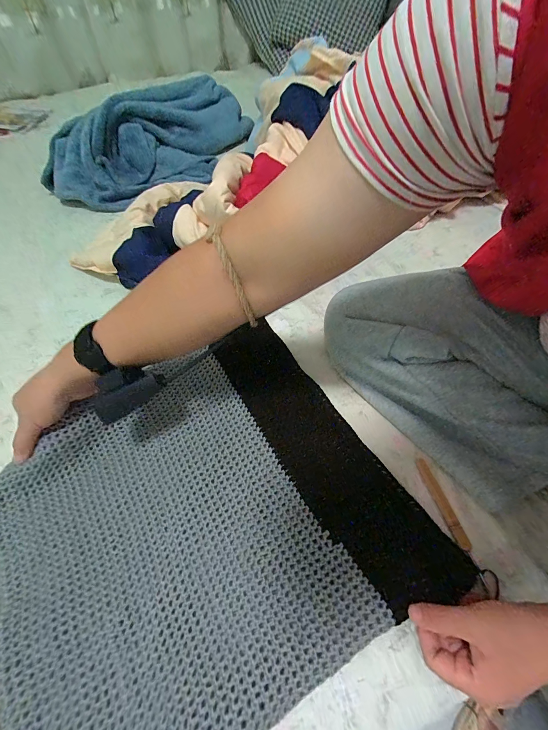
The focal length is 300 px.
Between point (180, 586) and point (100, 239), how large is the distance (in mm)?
579

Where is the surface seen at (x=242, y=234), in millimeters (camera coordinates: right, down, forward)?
(-26, -108, 251)

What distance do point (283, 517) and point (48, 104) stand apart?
1456mm

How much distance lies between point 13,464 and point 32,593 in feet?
0.425

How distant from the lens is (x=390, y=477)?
35.6 centimetres

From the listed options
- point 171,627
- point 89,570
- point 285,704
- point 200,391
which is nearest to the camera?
point 285,704

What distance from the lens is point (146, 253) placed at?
1.772 feet

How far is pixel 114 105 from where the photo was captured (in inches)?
24.62

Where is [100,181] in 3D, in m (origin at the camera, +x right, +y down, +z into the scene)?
(-0.401, -0.423, 0.701)

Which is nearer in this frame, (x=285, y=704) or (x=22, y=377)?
(x=285, y=704)

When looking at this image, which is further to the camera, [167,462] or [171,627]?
[167,462]

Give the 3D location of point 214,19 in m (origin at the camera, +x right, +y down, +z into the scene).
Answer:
(-0.208, -1.217, 1.068)

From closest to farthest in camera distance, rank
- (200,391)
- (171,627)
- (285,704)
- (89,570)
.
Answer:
1. (285,704)
2. (171,627)
3. (89,570)
4. (200,391)

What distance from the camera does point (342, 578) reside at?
29.3cm

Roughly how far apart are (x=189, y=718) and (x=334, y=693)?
0.394ft

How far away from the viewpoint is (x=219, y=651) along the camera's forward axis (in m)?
0.262

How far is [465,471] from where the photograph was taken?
0.358 m

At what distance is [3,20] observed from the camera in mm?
865

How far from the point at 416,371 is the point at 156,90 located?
817 mm

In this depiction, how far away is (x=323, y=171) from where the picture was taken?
0.211 meters

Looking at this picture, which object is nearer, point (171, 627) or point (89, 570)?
point (171, 627)

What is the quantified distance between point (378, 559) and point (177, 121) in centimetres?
93.6

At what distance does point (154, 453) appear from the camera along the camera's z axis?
36.2 cm
